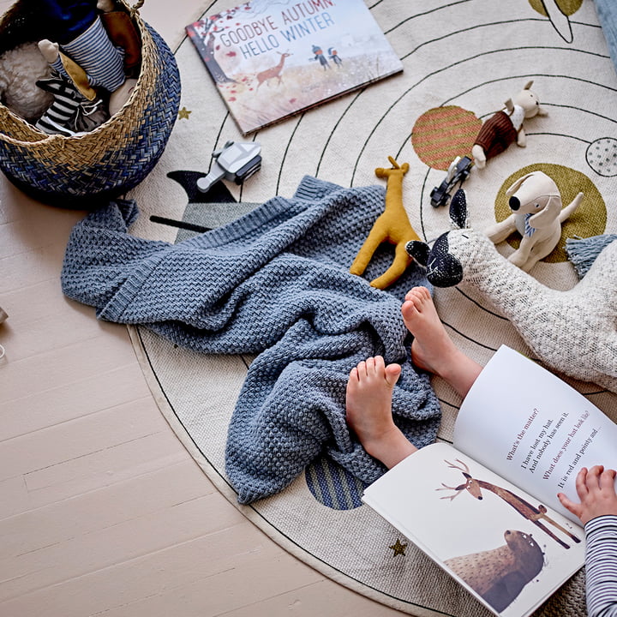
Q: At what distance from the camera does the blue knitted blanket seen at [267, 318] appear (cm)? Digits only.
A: 160.2
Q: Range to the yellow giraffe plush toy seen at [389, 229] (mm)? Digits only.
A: 1640
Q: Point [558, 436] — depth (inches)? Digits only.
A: 59.1
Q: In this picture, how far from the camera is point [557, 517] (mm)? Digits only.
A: 1493
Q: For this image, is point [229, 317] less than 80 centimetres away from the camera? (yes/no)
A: No
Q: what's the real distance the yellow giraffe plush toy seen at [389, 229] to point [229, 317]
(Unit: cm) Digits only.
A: 28.5
